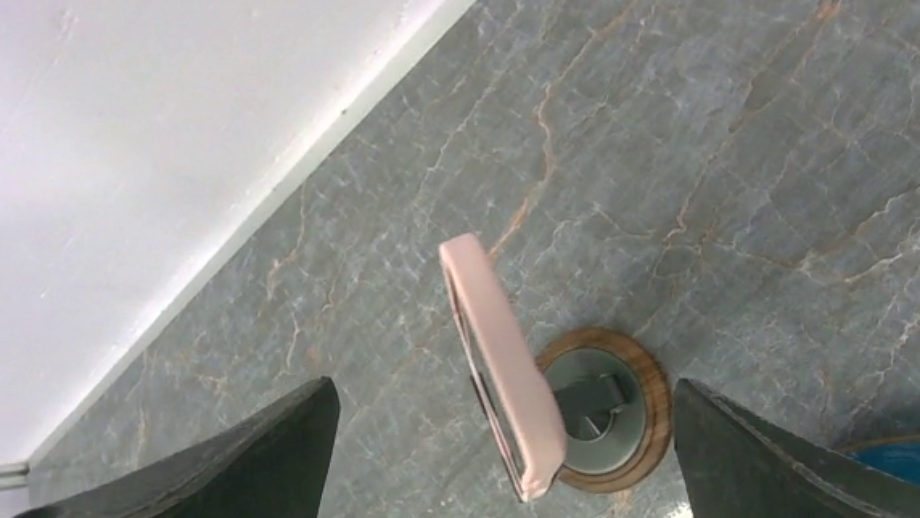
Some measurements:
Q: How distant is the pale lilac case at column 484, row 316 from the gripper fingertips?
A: 1.3 inches
